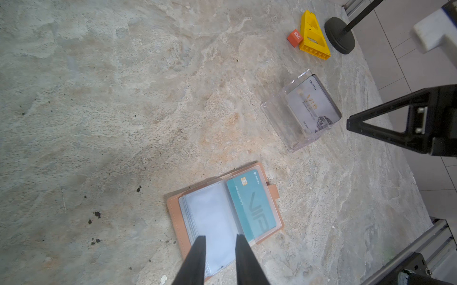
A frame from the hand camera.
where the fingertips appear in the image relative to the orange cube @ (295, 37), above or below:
below
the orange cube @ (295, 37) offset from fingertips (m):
right: 0.174, up: 0.141 and forward: 0.388
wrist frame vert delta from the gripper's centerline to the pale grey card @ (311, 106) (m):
up: 0.025
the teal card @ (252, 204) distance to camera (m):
0.231
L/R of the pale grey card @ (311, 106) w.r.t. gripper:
right
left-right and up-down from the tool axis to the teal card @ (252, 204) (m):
right: 0.044 and down: 0.083
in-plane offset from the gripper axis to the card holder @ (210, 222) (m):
left: 0.014 and down: 0.078
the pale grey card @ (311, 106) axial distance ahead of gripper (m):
0.225
